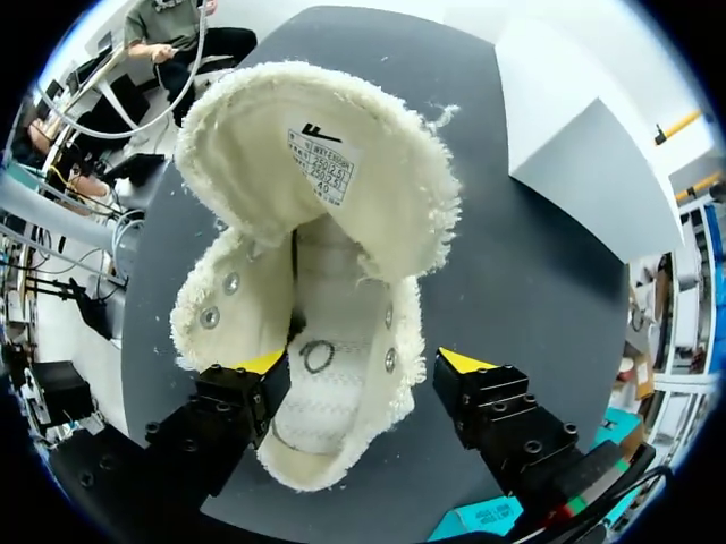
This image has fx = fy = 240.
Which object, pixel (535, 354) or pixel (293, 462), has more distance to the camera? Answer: Pixel (535, 354)
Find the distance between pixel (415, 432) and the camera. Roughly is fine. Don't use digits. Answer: Sixteen centimetres
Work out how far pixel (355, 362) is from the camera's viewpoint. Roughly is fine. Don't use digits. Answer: Sixteen centimetres
